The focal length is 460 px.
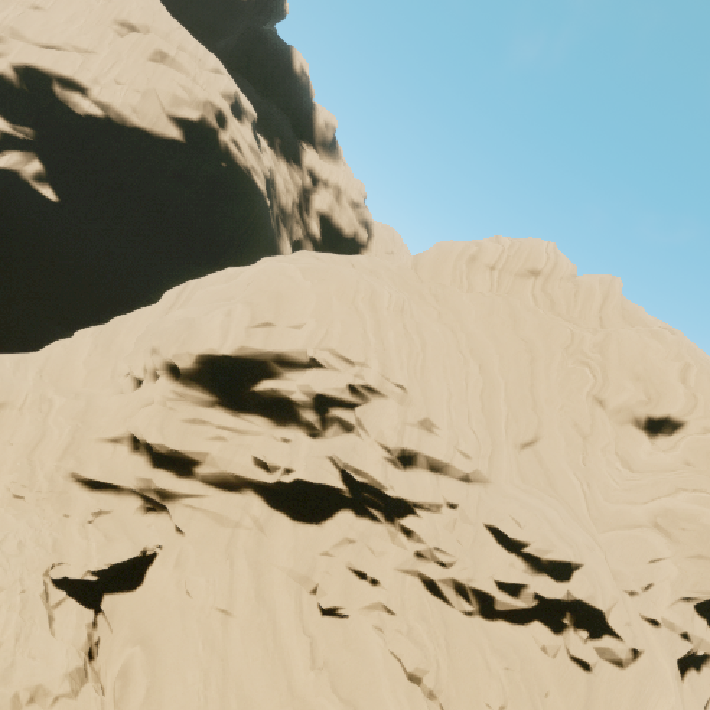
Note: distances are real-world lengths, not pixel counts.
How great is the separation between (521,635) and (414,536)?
5.85 m

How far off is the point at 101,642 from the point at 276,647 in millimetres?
6857

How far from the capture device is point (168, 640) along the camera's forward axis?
16.6m

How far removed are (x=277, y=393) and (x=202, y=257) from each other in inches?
1806

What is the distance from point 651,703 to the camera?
593 inches

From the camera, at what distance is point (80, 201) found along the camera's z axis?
1992 inches

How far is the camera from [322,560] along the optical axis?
1930 centimetres

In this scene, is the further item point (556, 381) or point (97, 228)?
point (97, 228)

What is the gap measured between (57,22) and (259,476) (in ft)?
176

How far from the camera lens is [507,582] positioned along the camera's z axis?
17.7 metres

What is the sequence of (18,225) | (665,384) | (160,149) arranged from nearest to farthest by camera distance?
(665,384)
(18,225)
(160,149)

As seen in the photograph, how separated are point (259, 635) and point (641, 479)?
18798mm

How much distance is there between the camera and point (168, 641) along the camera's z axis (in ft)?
54.2

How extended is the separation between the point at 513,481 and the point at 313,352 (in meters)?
11.1

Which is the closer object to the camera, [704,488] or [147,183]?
[704,488]

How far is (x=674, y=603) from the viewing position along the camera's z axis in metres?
16.5

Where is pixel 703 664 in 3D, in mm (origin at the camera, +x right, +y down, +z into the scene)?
(13904, 12364, 16316)

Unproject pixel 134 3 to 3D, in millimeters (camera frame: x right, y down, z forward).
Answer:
(-23164, -37287, 55046)

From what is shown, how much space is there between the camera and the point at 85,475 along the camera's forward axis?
22645 mm

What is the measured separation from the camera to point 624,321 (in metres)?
29.6

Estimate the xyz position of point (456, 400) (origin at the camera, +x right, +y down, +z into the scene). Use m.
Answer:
(4.97, 2.26, 21.80)

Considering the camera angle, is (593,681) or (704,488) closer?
(593,681)

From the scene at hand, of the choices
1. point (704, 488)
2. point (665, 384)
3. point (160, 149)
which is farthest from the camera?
point (160, 149)
